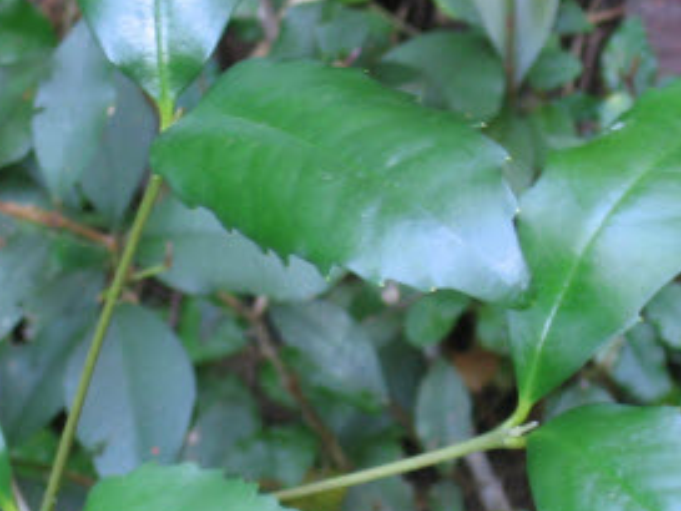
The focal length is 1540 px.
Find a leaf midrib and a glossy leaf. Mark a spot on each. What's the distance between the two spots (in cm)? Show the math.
Leaf midrib: pixel (594, 240), depth ≈ 31.2 cm
Glossy leaf: pixel (347, 180), depth ≈ 29.0 cm
Offset in the image plane ≈ 5.1 cm
Depth offset = 31.2 - 29.0 = 2.2 cm
Distance = √(offset in the image plane² + depth offset²) = √(5.1² + 2.2²) = 5.6 cm
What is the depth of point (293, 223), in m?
0.294
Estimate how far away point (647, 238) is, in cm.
31.0
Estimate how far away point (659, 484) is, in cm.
30.2
